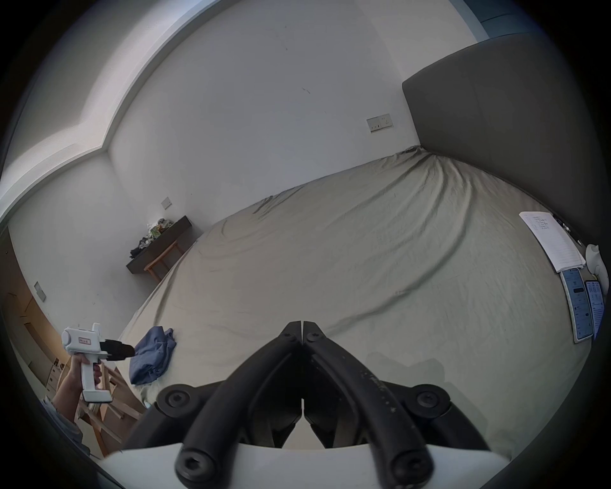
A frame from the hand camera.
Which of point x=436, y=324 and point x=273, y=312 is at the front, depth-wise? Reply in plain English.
Point x=436, y=324 sits closer.
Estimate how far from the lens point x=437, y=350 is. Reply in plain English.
Close to 18.3cm.
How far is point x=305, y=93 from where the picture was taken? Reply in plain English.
That's 95.2cm.
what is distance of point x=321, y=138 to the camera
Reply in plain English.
113.2cm or so.
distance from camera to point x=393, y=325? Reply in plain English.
It's 25.5cm away.
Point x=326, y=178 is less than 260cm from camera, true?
yep
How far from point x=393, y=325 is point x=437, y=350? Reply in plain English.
Approximately 8.7cm.
